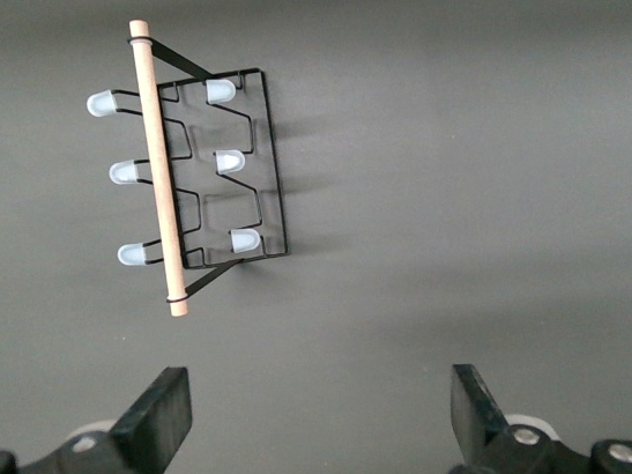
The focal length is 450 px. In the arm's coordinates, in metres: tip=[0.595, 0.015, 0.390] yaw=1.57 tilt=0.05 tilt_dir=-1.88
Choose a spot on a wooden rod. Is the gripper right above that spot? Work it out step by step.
Wooden rod: pixel (140, 29)
Where the gripper would land: (356, 252)
Offset right in the picture ≈ -0.167 m
Offset up in the picture ≈ 0.211 m
Picture right, in the arm's axes = (cos(yaw), sin(yaw)) = (cos(1.57), sin(1.57)) = (0.001, 1.000)
Picture up, in the arm's axes = (-sin(yaw), cos(yaw)) = (-1.000, 0.001)
Move = offset right * picture right + offset up * picture up = -0.167 * (0.001, 1.000) + 0.211 * (-1.000, 0.001) = (-0.211, -0.167) m
Target = tip + move = (0.595, 0.015) + (-0.211, -0.167) = (0.384, -0.152) m
Length of the move = sqrt((-0.211)^2 + (-0.167)^2) = 0.269 m
Lined up (within 0.02 m)? 0.269 >= 0.02, so no
